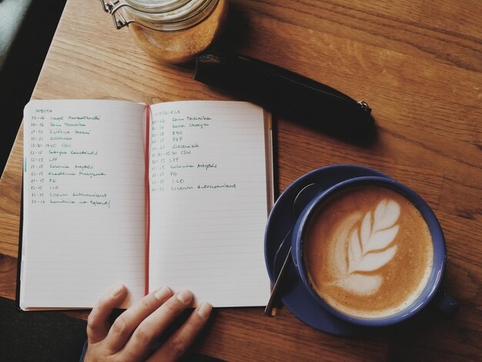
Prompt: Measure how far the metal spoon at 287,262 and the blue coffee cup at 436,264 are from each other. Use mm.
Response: 137 millimeters

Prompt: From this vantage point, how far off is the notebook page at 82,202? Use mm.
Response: 578 millimeters

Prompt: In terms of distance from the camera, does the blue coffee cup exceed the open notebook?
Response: No

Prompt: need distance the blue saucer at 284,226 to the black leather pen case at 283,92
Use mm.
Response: 132 millimeters

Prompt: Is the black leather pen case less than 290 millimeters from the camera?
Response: No

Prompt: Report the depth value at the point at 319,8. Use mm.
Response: 594 millimeters

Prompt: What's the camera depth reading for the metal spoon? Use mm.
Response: 551 millimeters

